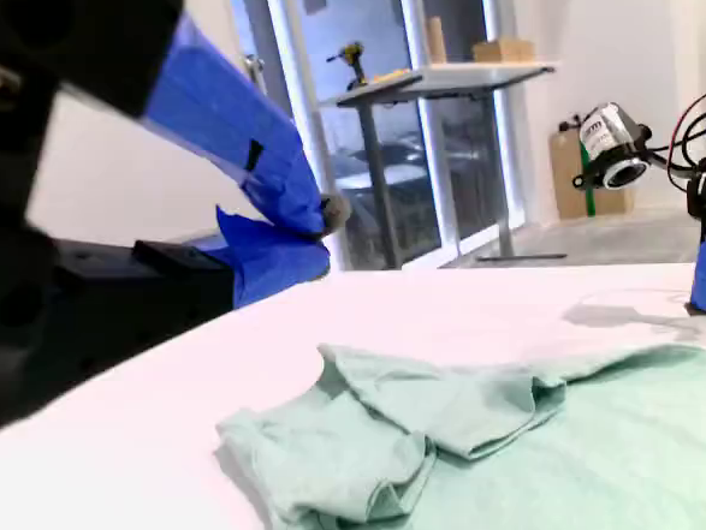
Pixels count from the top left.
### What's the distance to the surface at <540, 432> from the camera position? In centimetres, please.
19.5

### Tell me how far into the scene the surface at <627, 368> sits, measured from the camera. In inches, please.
8.6

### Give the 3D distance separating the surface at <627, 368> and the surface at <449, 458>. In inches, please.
3.9

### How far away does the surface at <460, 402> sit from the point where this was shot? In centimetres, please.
22.5

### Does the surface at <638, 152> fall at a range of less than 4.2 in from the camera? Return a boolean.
False

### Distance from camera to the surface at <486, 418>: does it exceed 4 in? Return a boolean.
True

